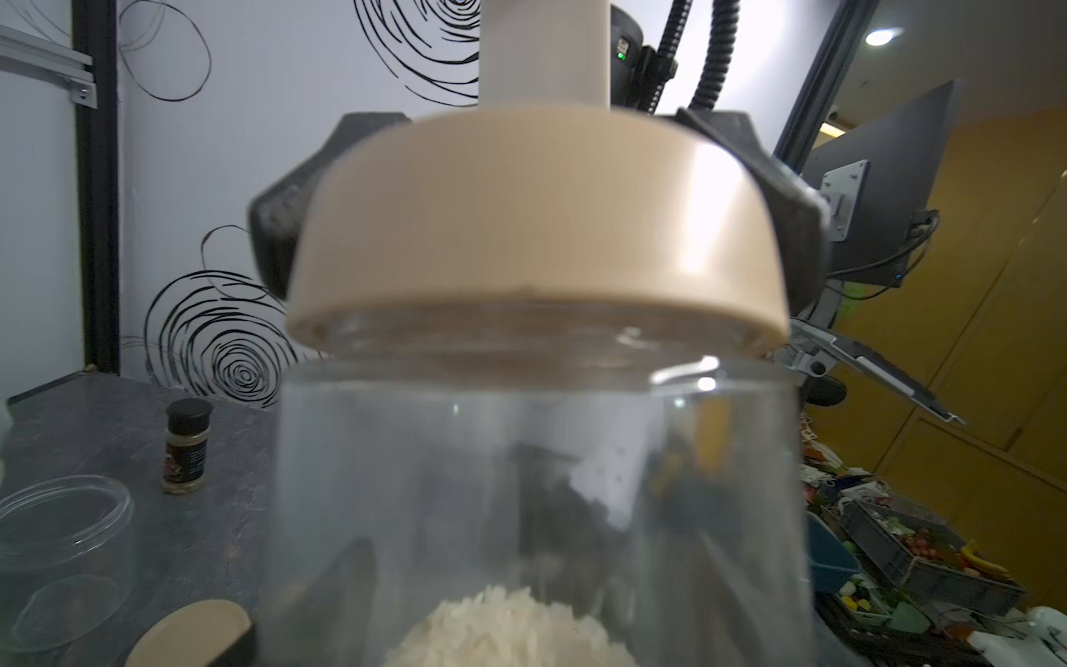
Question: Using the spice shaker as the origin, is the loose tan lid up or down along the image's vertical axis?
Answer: down

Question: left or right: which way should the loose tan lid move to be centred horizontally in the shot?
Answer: right

